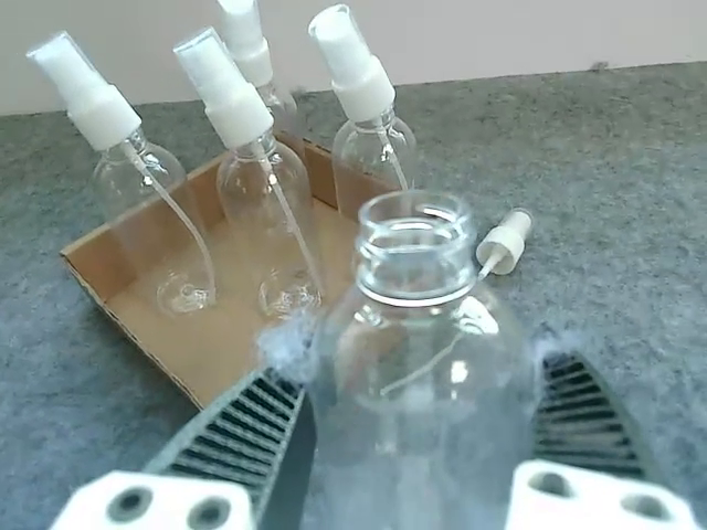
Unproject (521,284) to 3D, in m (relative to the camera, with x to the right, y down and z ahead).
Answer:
(0.095, 0.011, 0.282)

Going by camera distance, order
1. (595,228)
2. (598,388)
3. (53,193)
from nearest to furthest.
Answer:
(598,388)
(595,228)
(53,193)

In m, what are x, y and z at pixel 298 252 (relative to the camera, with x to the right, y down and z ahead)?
(-0.028, -0.006, 0.252)

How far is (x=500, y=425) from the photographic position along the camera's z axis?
0.359 feet

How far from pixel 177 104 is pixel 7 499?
0.34 m

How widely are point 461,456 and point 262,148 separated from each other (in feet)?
0.49

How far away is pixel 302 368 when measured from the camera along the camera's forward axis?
0.378ft

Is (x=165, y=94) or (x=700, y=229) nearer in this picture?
(x=700, y=229)

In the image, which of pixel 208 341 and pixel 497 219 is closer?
pixel 208 341

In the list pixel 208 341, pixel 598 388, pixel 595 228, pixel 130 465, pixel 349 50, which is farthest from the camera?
pixel 595 228

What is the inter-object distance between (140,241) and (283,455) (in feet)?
0.61

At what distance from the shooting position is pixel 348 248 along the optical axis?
30.9cm

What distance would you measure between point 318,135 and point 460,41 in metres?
0.14

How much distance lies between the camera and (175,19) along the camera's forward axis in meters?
0.40

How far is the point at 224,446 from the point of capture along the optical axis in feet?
0.30

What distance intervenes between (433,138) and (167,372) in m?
0.27

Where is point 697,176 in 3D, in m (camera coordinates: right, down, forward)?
(0.232, -0.059, 0.336)

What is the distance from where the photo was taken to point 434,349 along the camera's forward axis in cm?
10.8

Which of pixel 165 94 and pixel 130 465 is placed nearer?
pixel 130 465

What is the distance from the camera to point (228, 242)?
0.32 m

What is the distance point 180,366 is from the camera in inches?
10.24

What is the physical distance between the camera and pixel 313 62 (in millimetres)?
430

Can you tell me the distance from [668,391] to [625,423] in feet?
0.58
